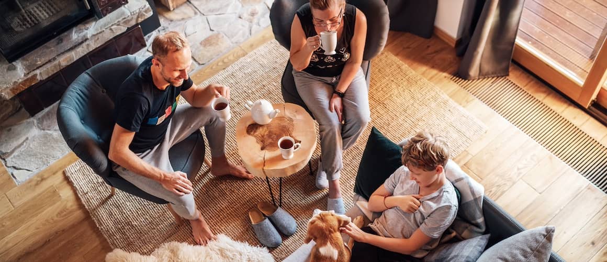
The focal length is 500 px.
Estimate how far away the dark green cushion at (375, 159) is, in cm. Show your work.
Edges: (388, 138), (366, 200)
Physical size ≈ 26.2 cm
Size in the image = sqrt((388 - 366)^2 + (200 - 138)^2) = 66 px
Depth = focal length * physical size / size in the image = 500 * 26.2 / 66 = 198.5 cm
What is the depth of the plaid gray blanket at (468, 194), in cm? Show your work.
Edges: (451, 159), (446, 241)
Physical size ≈ 28.5 cm
Size in the image = sqrt((451 - 446)^2 + (241 - 159)^2) = 82 px
Depth = focal length * physical size / size in the image = 500 * 28.5 / 82 = 173.8 cm
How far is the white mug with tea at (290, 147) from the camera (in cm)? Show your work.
Edges: (277, 145), (301, 145)
Physical size ≈ 9.9 cm
Size in the image = 301 - 277 = 24 px
Depth = focal length * physical size / size in the image = 500 * 9.9 / 24 = 206.2 cm
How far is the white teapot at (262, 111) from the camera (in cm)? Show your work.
Edges: (249, 111), (279, 111)
Physical size ≈ 13.3 cm
Size in the image = 279 - 249 = 30 px
Depth = focal length * physical size / size in the image = 500 * 13.3 / 30 = 221.7 cm
